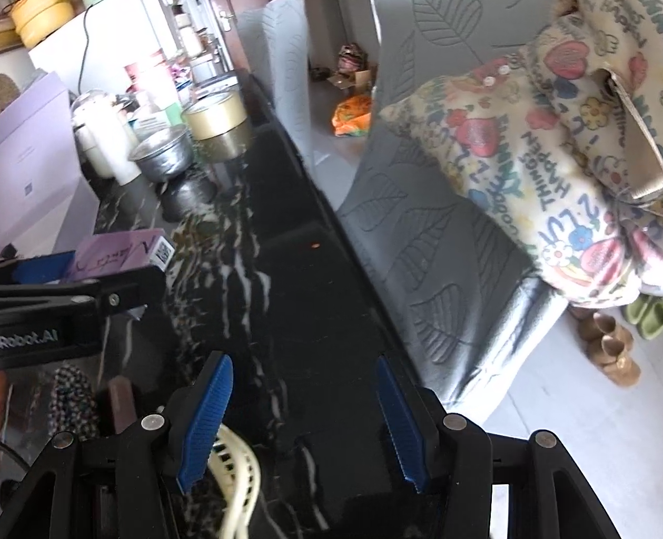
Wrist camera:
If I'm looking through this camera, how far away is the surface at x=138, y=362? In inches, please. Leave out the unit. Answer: 7.9
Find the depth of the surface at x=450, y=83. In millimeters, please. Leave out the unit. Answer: 229
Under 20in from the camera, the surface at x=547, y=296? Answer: Yes
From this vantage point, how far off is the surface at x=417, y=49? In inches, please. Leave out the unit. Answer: 13.3
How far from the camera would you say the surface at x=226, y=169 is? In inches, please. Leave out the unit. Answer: 14.6
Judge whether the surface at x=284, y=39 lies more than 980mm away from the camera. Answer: No
